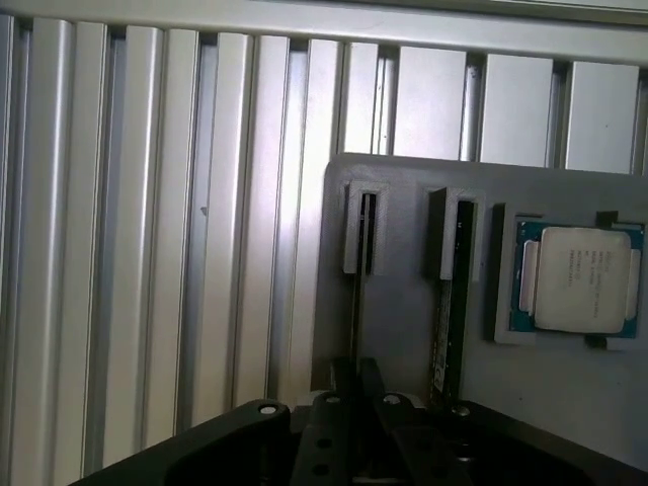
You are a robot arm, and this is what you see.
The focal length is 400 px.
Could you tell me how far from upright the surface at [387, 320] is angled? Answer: ~89 deg.
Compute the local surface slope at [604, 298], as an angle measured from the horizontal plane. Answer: ~2 deg.
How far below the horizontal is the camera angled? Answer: ~89 deg.
